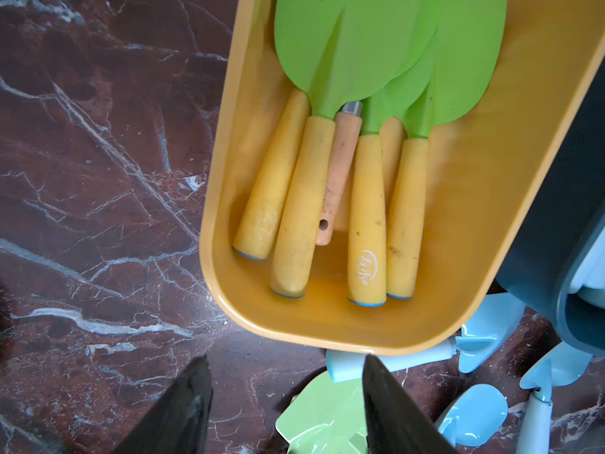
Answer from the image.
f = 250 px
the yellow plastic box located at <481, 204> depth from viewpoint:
6.6 in
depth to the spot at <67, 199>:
6.2 in
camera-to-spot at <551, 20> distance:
5.7 in
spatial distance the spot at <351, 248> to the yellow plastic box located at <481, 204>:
3.3 in
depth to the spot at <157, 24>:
5.6 in
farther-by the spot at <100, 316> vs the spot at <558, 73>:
1.7 in
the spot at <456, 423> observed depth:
10.8 in
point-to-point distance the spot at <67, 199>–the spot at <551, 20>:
11.8 in
